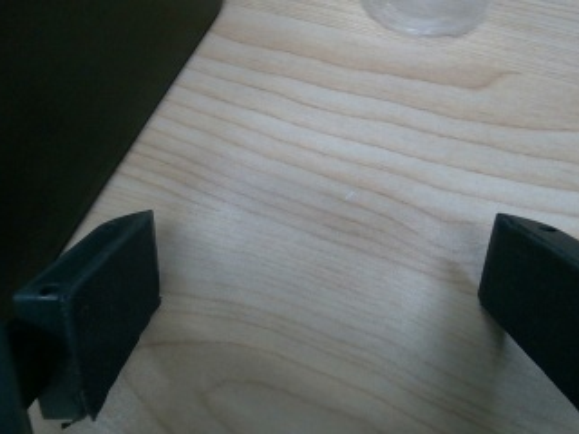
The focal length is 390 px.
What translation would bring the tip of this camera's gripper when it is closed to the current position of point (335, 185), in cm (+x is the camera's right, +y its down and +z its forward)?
(0.7, -1.6, 0.3)

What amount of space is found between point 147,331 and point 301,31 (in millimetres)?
117

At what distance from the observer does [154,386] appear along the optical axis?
0.090m

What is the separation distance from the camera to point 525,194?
115mm

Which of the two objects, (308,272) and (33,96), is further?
(308,272)

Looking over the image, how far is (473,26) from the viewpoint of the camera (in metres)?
0.148

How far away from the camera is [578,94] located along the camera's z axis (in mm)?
133

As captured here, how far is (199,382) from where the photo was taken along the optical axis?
91 mm

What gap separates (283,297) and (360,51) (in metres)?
0.094

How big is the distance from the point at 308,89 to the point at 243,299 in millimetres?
75

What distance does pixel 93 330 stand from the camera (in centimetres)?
6.3

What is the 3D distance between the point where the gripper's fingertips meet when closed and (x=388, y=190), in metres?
0.027

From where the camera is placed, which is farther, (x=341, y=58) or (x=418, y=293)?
(x=341, y=58)

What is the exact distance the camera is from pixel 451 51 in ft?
0.466

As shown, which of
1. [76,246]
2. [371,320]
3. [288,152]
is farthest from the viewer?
[288,152]

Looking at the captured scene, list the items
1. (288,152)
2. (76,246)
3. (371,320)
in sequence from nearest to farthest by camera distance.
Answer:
1. (76,246)
2. (371,320)
3. (288,152)

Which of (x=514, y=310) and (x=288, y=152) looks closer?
(x=514, y=310)

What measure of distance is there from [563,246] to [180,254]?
86mm

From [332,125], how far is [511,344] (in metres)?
0.078

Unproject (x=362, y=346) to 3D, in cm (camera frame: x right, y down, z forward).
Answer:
(1.8, 3.1, 9.5)

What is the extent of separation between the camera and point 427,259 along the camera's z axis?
0.105 m

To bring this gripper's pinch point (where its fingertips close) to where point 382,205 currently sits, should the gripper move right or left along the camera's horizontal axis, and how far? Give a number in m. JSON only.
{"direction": "right", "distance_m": 0.020}

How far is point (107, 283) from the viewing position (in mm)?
68

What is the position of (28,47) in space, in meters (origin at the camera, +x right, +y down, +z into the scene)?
(-0.052, -0.033, 0.076)

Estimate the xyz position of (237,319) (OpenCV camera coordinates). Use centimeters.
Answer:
(-1.3, 2.5, 9.8)

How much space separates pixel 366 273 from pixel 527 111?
0.080 metres

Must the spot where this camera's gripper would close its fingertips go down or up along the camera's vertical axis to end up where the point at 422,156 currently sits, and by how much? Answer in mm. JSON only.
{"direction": "up", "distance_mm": 25}
